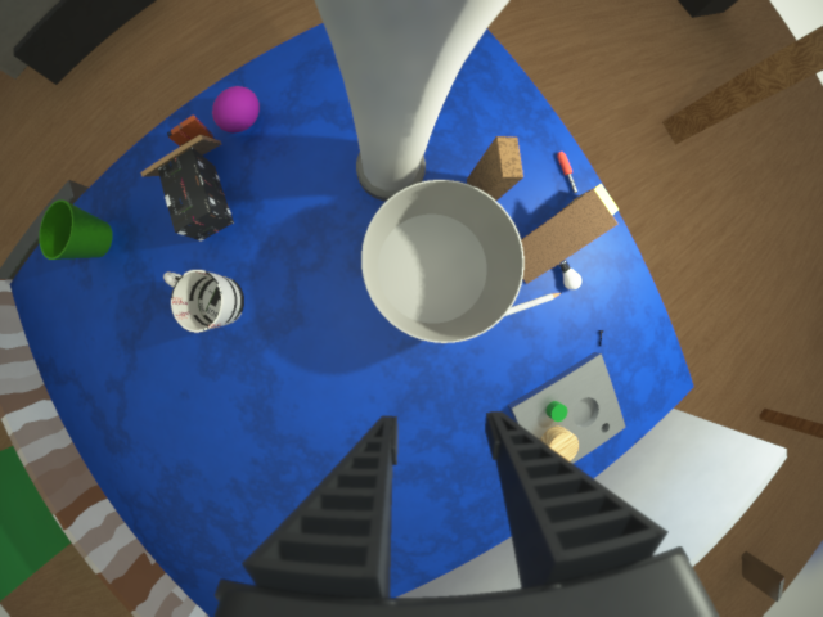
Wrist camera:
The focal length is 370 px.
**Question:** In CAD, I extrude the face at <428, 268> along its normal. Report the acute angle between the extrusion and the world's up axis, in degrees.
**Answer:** 0

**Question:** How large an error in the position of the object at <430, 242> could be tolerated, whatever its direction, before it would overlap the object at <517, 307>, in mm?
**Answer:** 28

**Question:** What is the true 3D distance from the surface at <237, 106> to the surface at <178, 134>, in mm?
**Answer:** 90

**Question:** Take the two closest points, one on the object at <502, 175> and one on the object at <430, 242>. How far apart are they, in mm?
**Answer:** 8

